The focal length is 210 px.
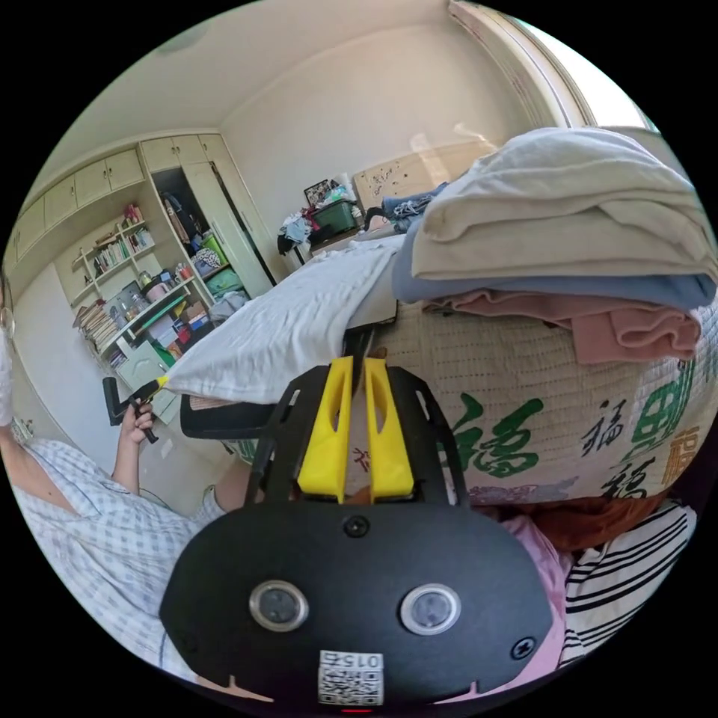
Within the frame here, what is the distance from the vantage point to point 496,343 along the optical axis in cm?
19.2

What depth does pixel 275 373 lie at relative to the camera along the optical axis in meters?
0.273

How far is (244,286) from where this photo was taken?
2.668 m

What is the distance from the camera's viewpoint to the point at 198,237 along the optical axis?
204.3cm

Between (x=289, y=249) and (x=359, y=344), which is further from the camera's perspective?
(x=289, y=249)

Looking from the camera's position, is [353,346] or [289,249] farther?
[289,249]

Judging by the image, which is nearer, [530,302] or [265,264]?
[530,302]

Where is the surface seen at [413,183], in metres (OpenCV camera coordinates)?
(0.693, -2.125, 1.895)

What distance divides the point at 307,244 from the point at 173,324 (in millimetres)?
2065

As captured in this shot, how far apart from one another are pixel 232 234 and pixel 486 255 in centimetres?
343.8

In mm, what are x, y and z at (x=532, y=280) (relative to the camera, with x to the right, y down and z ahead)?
(145, -67, 127)

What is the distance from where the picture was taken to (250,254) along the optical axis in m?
2.701

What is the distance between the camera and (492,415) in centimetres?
19.2

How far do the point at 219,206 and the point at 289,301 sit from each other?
10.562 ft

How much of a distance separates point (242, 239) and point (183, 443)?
9.166ft

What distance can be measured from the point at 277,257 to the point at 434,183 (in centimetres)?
256.1

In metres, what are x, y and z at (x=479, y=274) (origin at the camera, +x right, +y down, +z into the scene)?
(0.092, -0.066, 0.133)

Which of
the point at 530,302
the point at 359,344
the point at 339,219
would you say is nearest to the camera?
the point at 530,302

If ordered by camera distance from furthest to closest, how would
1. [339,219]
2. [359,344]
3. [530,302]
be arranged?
[339,219]
[359,344]
[530,302]

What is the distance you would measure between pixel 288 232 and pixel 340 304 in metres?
2.599

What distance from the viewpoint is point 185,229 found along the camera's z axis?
184.0 centimetres

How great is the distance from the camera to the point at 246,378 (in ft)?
0.968

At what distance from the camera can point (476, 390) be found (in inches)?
7.77
